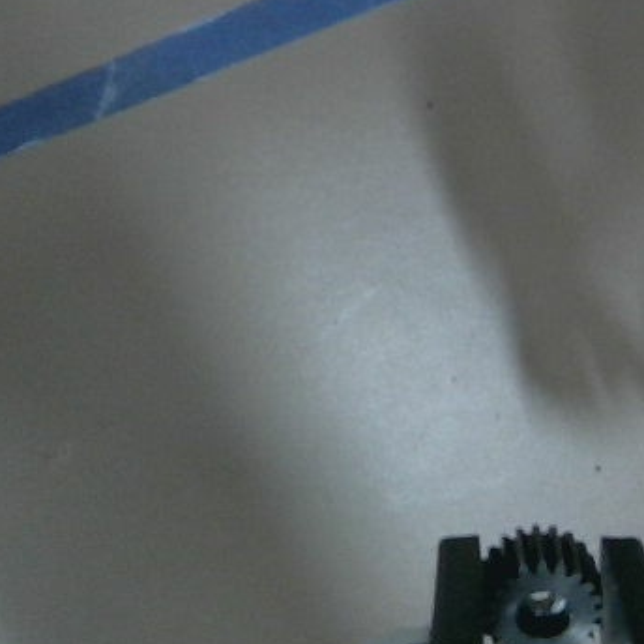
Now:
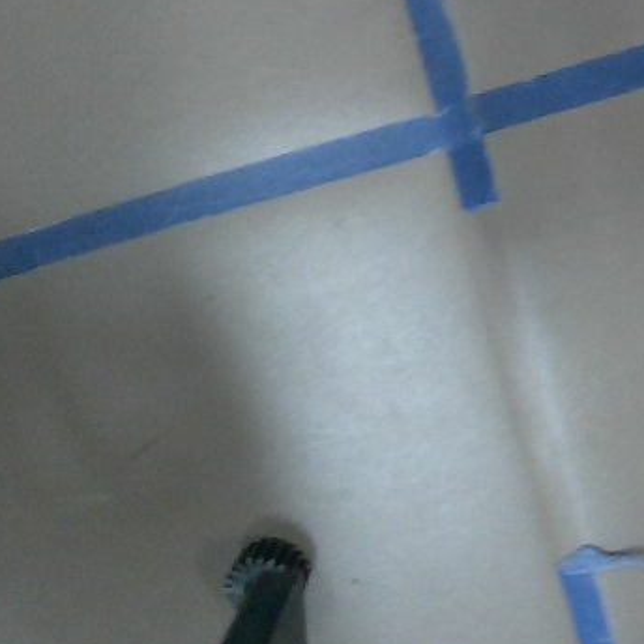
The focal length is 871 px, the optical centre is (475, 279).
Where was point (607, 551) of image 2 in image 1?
out of view
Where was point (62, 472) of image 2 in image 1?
[237, 359]
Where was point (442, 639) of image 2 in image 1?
out of view
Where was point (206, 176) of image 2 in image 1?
out of view
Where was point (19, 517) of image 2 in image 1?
[183, 422]
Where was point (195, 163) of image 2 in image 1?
out of view
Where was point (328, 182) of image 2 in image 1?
out of view
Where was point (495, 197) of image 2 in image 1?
out of view
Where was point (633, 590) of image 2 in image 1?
out of view
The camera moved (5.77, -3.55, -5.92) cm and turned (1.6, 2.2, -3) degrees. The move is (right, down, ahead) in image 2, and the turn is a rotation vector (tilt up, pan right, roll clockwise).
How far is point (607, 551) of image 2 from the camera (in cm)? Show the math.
Same point in image 1: out of view, so can't triangulate
Estimated depth ≈ 24.6 cm
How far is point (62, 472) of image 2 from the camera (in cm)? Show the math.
Same point in image 1: (237, 359)
Lens distortion: small
Corrected for the turn = (237, 359) rotated by (-1.6, -2.2, 3) degrees = (195, 371)
Parallax in x = 195 - 62 = 133 px
Pixels from centre = 195 - 475 = -280 px
Depth = (focal length · move right - pixels from centre · move ahead) / parallax = (871 · 5.77 - (-280) · (-5.92)) / 133 = (5025.67 - 1657.6) / 133 = 3368.07 / 133 = 25.3 cm
